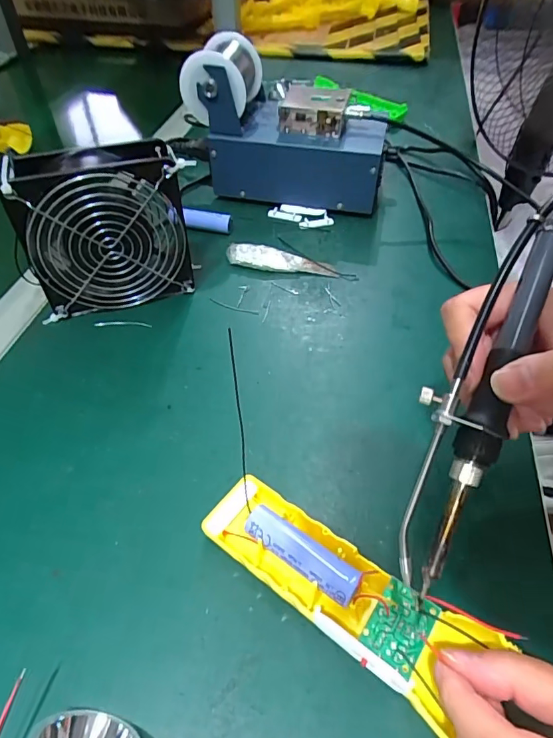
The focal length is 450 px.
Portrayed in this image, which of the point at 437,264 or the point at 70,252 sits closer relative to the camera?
the point at 70,252

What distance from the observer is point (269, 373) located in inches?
13.92

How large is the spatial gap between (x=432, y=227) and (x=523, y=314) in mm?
285

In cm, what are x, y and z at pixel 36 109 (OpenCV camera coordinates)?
(-46.5, -50.4, 88.3)

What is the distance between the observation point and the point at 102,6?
875mm

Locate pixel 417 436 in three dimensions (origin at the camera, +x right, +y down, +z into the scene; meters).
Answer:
(0.098, 0.047, 0.316)

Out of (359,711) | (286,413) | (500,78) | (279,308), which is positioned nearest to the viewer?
(359,711)

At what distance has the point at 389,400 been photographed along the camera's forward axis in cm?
33.8

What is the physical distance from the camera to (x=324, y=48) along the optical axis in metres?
0.853

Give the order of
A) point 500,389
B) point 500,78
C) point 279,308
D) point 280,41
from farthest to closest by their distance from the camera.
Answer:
point 280,41 → point 500,78 → point 279,308 → point 500,389

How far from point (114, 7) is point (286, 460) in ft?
3.266

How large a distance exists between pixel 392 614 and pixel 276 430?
0.138 meters

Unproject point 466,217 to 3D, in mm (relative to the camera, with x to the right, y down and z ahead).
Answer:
(205, -164, 491)

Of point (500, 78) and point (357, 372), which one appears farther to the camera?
point (500, 78)

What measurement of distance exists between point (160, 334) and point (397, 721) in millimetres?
297

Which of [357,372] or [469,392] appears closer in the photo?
[469,392]

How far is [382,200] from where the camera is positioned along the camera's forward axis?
0.519 metres

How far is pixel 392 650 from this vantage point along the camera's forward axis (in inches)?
8.17

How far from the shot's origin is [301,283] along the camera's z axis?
1.379 ft

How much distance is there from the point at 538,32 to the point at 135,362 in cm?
59.8

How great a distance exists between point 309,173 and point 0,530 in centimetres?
40.6

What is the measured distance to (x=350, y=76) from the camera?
85.0cm

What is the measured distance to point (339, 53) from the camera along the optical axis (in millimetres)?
839
